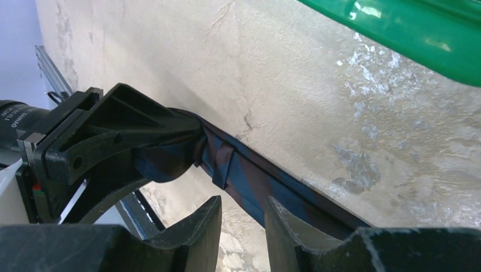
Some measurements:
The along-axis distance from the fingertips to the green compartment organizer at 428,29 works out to 0.02 m.
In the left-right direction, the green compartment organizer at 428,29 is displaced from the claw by 0.08 m to the right.
